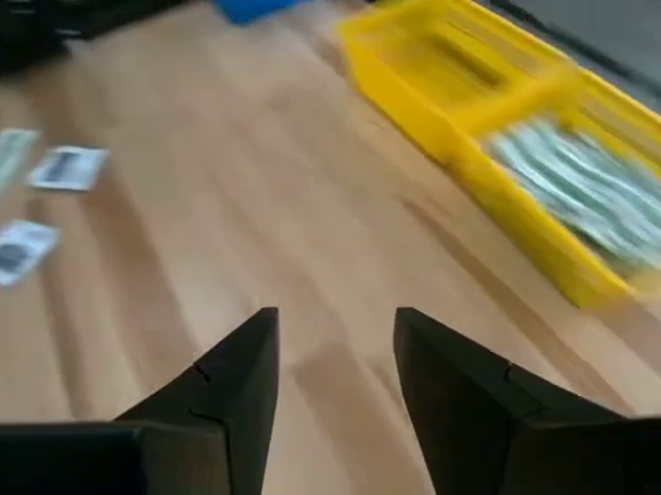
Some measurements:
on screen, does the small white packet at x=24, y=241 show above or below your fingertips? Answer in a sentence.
In the picture, the small white packet at x=24, y=241 is above the fingertips.
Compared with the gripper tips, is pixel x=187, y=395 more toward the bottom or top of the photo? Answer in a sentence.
Pixel x=187, y=395 is nearer the bottom of the photo than the gripper tips.
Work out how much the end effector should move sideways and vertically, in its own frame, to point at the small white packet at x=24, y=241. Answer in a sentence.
In gripper coordinates, pointing the fingers straight at the small white packet at x=24, y=241 calls for a shift of 23.1cm to the left and 6.5cm down.
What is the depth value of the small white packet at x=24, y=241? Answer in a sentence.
The camera is separated from the small white packet at x=24, y=241 by 35.5cm.
